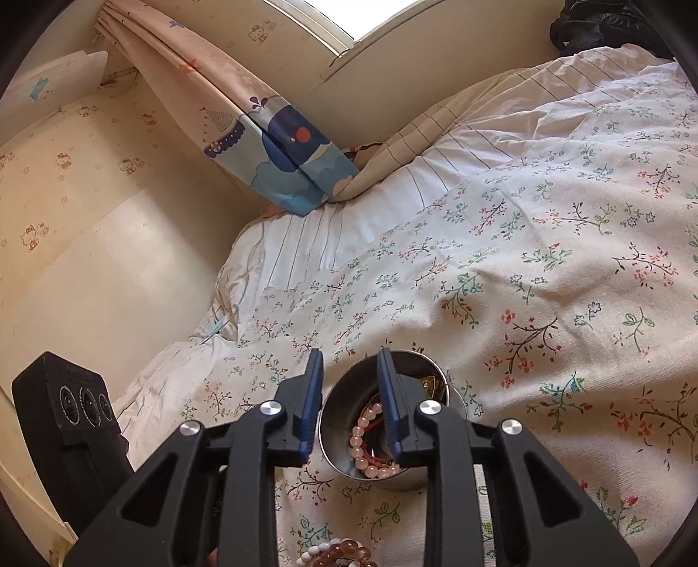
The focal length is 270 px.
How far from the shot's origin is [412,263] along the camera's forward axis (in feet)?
1.135

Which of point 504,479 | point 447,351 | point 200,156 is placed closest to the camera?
point 504,479

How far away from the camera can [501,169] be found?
13.40 inches

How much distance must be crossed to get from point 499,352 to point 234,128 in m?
1.030

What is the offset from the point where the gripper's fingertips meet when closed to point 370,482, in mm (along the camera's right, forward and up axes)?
(11, 4, -78)

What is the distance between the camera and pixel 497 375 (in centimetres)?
16.1

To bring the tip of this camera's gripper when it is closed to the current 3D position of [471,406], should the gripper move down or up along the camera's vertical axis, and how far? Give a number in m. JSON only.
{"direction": "down", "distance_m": 0.045}

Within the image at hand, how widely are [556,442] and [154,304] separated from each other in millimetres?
985

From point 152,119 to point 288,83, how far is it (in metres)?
0.775

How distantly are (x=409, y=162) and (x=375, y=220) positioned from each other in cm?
26.4

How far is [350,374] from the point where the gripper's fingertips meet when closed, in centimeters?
8.1

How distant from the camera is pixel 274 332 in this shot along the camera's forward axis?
55.1cm

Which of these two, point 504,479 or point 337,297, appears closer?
point 504,479

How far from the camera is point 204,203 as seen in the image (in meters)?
1.005

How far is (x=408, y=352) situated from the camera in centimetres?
18.5

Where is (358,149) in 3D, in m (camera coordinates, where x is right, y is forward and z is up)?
(0.030, 0.892, 0.530)

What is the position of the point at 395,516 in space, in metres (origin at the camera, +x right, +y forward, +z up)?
(0.031, 0.136, -0.154)

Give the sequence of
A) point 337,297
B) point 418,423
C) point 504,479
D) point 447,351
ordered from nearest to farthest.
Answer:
point 504,479
point 418,423
point 447,351
point 337,297

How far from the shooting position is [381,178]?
0.756 m

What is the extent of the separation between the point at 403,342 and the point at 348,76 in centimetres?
96.8

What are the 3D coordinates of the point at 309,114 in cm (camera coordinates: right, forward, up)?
(-16.1, 87.6, 69.9)

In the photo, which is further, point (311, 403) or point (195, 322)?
point (195, 322)

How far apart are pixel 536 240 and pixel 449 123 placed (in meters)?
0.584

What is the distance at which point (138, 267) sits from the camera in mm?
707

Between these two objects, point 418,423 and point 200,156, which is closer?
point 418,423

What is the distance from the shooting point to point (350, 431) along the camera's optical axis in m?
0.193

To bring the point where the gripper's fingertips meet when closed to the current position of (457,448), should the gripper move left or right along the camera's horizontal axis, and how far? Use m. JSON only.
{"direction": "right", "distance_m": 0.028}
